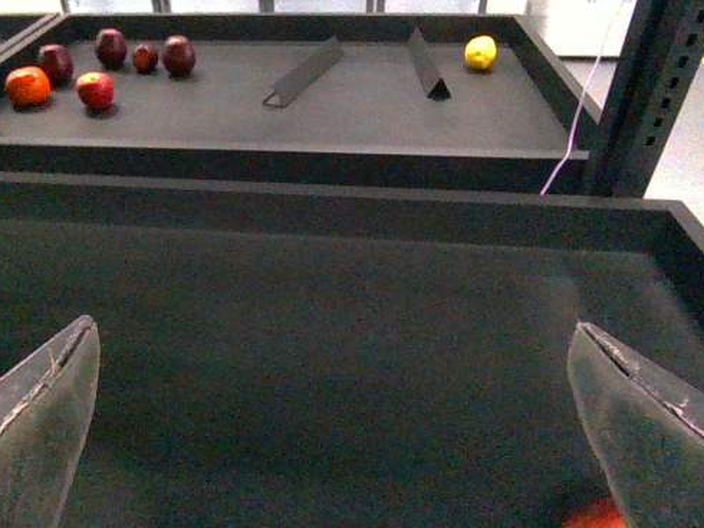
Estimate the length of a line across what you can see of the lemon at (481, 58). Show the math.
Actual size ≈ 8.1 cm
Endpoints: (481, 35), (481, 72)
Size in the image = 72 - 35 = 37 px
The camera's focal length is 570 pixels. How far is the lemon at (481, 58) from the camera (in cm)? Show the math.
Distance from the camera = focal length × actual size / size in the image = 570 × 8.1 / 37 = 124.8 cm
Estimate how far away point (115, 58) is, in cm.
133.5
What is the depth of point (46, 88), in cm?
117.7
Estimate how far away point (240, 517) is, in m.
0.474
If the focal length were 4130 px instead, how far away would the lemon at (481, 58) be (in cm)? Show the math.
Distance from the camera = focal length × actual size / size in the image = 4130 × 8.1 / 37 = 904.1 cm
